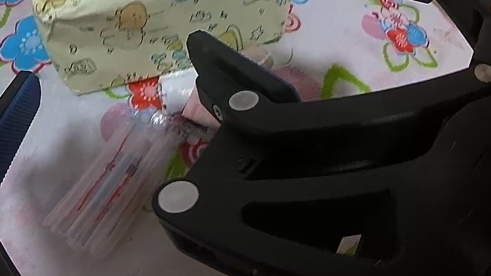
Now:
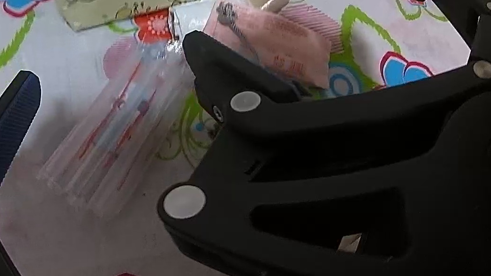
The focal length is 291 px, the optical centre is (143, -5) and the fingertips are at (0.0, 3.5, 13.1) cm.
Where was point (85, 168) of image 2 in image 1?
[81, 218]
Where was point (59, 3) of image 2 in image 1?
[60, 75]
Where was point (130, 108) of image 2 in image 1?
[119, 171]
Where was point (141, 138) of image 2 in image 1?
[129, 195]
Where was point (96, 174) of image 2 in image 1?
[91, 224]
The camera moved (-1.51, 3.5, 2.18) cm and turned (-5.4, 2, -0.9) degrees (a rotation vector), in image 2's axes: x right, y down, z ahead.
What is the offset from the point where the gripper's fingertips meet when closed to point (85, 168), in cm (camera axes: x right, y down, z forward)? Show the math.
Same point in image 1: (81, 218)
Lens distortion: too large to triangulate
Estimated depth ~ 11.9 cm
Right of the camera ~ -2.8 cm
Down from the camera ~ 8.2 cm
From the fingertips = (right, down, depth) - fingertips = (-2.8, 8.2, 11.9) - (0.0, 3.5, 13.1) = (-2.8, 4.7, -1.2) cm
Is that point where the fingertips would close? no
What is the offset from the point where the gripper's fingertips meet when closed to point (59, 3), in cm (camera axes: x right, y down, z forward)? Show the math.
Same point in image 1: (60, 75)
Lens distortion: too large to triangulate
Estimated depth ~ 19.3 cm
Right of the camera ~ -5.8 cm
Down from the camera ~ 0.6 cm
From the fingertips = (right, down, depth) - fingertips = (-5.8, 0.6, 19.3) - (0.0, 3.5, 13.1) = (-5.8, -2.9, 6.2) cm
Is that point where the fingertips would close? no
